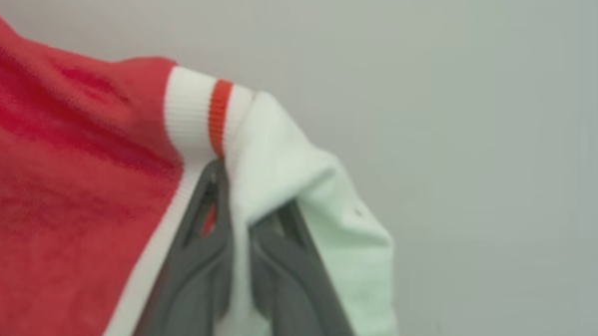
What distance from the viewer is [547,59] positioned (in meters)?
0.258

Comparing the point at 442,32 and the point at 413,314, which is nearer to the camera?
the point at 442,32

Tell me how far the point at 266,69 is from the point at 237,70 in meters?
0.017

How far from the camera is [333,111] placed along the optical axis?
10.96 inches

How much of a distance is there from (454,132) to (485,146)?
1.9cm

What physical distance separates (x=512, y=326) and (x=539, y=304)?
2.4 centimetres

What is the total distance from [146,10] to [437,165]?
186 mm

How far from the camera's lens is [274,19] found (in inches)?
10.11

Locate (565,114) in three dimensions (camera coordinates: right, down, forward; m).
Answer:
(0.139, -0.029, 0.271)

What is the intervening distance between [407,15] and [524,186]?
12.1 cm

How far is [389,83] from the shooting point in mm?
269

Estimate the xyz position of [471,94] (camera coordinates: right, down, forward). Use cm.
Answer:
(9.0, -4.0, 26.9)

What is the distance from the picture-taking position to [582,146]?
278mm

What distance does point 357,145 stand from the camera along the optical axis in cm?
28.8

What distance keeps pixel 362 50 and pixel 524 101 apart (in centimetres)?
8.8

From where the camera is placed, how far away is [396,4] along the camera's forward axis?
0.250 m

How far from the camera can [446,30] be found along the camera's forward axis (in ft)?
0.833

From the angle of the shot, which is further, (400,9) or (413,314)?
(413,314)

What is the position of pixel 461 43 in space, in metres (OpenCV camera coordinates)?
(0.082, -0.064, 0.256)

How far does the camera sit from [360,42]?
0.259 meters
